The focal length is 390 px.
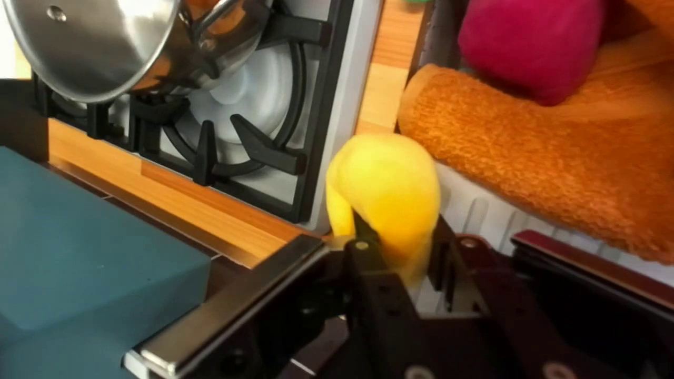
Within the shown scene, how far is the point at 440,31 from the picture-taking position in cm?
18.9

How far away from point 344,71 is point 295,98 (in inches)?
1.13

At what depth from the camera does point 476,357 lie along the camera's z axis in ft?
0.272

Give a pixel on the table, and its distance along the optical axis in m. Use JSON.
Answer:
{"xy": [388, 68], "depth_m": 0.192}

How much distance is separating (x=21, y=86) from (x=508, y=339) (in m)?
0.428

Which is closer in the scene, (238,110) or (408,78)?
(408,78)

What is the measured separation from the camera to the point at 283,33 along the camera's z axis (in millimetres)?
193

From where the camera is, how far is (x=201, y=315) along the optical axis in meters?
0.093

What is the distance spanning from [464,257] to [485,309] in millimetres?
28

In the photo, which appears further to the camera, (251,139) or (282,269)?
(251,139)

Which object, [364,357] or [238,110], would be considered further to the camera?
[238,110]

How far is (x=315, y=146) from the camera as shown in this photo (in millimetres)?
200

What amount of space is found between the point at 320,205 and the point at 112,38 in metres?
0.138

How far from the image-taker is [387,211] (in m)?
0.138

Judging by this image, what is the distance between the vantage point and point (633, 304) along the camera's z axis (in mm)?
106

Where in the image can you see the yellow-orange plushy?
[388,176]

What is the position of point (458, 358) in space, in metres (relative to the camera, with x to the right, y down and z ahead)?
(0.026, 0.036, 0.082)

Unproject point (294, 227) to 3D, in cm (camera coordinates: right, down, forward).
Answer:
(-2.5, 2.2, 22.7)

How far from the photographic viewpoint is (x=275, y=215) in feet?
0.724
